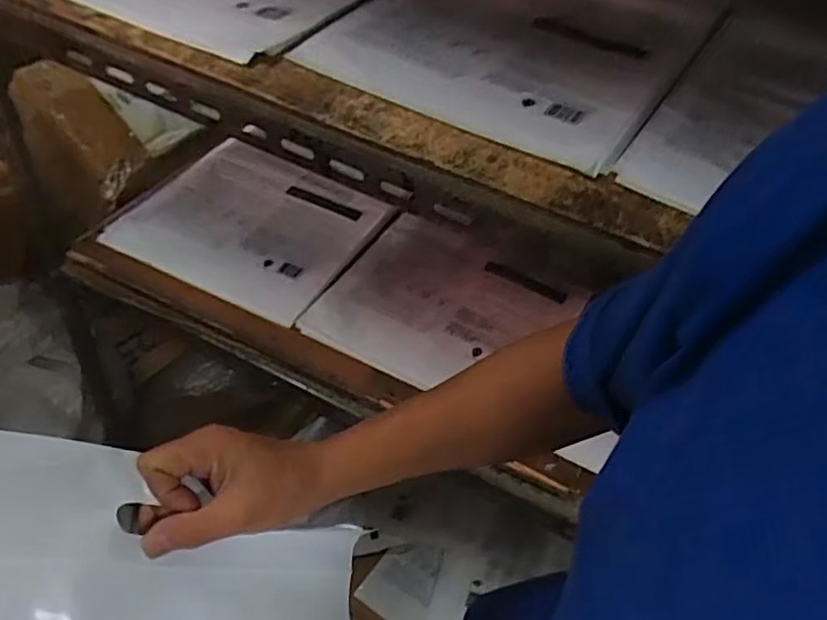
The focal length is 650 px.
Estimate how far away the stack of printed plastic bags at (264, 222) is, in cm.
90.8
